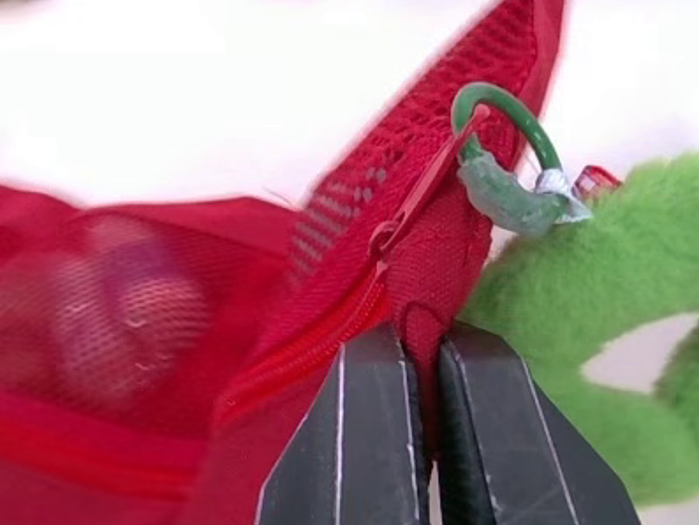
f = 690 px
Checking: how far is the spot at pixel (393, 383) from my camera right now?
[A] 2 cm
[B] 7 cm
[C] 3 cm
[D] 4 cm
[B]
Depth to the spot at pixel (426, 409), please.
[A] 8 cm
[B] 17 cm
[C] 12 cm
[A]
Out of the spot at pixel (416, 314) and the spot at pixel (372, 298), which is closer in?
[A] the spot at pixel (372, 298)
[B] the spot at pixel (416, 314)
[B]
